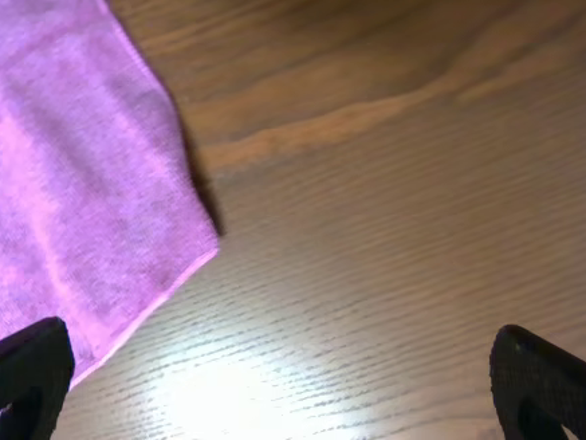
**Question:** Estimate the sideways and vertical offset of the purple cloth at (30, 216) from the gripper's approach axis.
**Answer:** left: 142 millimetres, down: 42 millimetres

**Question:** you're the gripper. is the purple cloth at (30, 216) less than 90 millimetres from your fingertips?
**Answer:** no

